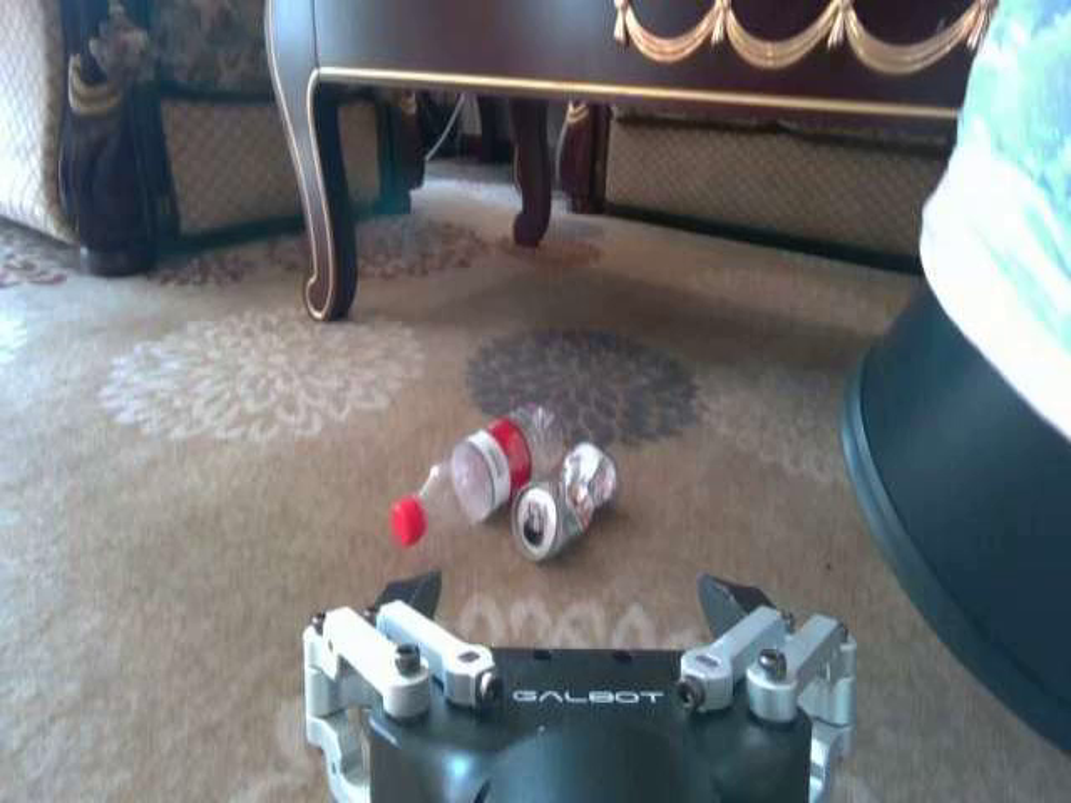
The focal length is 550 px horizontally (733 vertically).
[request] How long would the crushed silvery can be if I held it up to a ruler?
(a) 1.0 inches (b) 2.2 inches (c) 4.6 inches
[reply] (c)
[request] Kindly provide the distance between the red-and-white label @ column 499, row 444 and the crushed silvery can @ column 553, row 514.
(a) 3.2 inches (b) 5.7 inches
[reply] (a)
[request] The red-and-white label — depth?
(a) 45.3 inches (b) 21.5 inches (c) 95.6 inches
[reply] (b)
